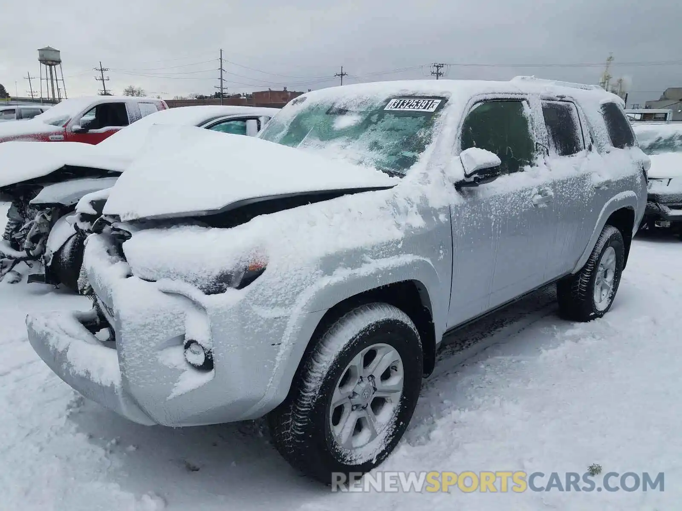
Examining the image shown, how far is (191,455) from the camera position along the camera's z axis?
266cm

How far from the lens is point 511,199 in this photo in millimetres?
3180

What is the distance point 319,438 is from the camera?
2.21 meters

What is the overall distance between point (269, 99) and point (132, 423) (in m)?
47.5

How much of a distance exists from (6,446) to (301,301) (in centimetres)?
184

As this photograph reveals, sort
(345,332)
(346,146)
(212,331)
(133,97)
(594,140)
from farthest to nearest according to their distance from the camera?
1. (133,97)
2. (594,140)
3. (346,146)
4. (345,332)
5. (212,331)

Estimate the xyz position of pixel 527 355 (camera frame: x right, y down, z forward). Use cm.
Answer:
(140, 75, 386)

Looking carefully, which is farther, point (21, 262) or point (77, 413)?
point (21, 262)

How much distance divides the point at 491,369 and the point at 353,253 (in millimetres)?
1892

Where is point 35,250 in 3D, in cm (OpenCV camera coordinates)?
(-274, -4, 461)

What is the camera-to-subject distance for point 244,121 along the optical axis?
7211 mm

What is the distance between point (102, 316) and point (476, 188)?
7.16 ft

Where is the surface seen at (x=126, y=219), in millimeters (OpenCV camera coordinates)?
(-952, -158, 2285)

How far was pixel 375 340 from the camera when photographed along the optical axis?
2.37 meters

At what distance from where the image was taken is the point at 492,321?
4594 mm

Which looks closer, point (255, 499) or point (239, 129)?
point (255, 499)

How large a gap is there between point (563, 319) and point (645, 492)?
7.64ft

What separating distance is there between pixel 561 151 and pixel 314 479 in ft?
9.53

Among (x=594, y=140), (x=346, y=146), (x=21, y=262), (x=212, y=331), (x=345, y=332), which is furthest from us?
(x=21, y=262)

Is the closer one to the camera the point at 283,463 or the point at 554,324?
the point at 283,463

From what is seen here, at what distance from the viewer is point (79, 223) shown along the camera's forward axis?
2998 mm

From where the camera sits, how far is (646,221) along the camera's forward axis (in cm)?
838

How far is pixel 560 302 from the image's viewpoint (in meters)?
4.51
